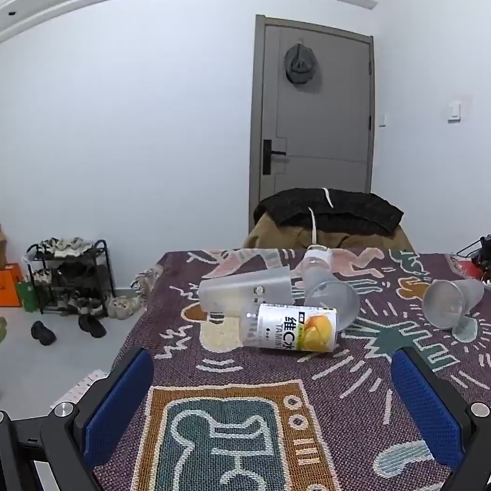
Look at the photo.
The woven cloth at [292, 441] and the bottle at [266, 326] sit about 0.16 m from each other.
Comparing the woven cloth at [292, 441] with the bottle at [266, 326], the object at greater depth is the bottle.
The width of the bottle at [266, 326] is 0.06 m.
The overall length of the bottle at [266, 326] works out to 0.13 m.
